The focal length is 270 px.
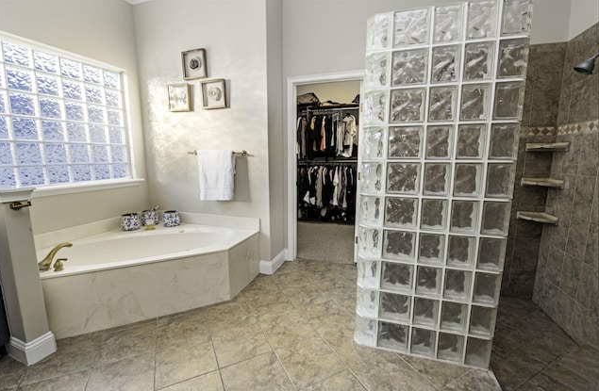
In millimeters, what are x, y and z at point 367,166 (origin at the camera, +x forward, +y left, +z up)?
(1561, -389, 167)

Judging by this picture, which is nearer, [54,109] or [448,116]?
[448,116]

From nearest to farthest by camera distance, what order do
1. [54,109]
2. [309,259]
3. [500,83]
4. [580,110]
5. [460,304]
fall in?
[500,83], [460,304], [580,110], [54,109], [309,259]

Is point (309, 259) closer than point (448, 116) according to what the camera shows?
No

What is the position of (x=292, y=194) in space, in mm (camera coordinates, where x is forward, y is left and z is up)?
(3006, 72, 9)

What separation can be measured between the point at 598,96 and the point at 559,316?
59.9 inches

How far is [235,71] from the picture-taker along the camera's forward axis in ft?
8.51

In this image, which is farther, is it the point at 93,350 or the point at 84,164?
the point at 84,164

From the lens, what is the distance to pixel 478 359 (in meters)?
1.55

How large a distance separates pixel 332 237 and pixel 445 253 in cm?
259

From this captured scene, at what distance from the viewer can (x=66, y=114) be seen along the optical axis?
7.99 ft

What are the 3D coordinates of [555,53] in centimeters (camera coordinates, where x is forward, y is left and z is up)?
(205, -192, 107)

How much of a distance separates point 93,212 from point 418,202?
9.51 ft

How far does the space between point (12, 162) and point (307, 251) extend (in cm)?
283

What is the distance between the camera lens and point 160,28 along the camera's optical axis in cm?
279

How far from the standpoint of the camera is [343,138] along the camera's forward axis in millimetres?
4417

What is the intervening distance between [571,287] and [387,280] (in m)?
1.38

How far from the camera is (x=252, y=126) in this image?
262 centimetres

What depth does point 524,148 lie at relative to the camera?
7.16 ft

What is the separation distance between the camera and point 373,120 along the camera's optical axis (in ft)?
4.96

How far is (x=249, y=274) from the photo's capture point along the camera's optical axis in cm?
260

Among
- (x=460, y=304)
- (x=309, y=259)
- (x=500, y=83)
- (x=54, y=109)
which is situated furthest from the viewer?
(x=309, y=259)

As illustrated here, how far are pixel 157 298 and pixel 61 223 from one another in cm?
118
